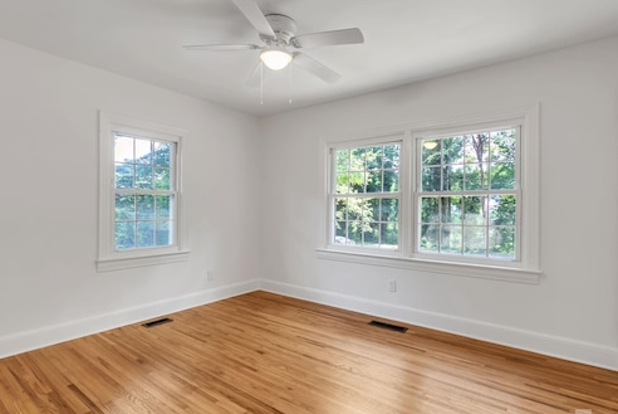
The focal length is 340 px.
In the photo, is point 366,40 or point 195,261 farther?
point 195,261

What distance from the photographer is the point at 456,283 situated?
11.4 feet

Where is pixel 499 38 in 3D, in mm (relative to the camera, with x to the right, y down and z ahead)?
(1524, -1347, 2806)

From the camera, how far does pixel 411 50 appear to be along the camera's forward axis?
119 inches

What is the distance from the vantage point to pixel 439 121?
3.62 meters

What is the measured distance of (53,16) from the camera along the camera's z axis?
2.49 metres

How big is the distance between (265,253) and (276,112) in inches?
82.6

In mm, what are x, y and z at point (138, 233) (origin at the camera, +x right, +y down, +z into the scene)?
(-1929, 302, 3840)

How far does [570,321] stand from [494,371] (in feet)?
2.83

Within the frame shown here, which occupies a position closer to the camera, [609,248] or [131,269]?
[609,248]

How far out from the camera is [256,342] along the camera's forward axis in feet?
10.4

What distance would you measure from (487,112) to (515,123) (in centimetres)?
26

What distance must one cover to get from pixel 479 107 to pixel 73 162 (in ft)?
13.0

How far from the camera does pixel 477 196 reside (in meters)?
3.47

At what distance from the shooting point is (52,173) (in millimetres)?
3129

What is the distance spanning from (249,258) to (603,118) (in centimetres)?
424

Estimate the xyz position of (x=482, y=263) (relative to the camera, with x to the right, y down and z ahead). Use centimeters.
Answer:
(169, 55, 336)

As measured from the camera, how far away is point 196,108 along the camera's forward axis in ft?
14.3

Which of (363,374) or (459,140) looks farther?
(459,140)

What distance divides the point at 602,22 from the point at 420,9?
4.53 feet

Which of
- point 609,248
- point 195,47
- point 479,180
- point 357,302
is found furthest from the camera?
point 357,302

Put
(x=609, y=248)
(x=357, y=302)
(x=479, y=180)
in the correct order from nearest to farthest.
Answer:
(x=609, y=248) → (x=479, y=180) → (x=357, y=302)

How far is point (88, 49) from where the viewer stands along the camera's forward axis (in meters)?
3.02
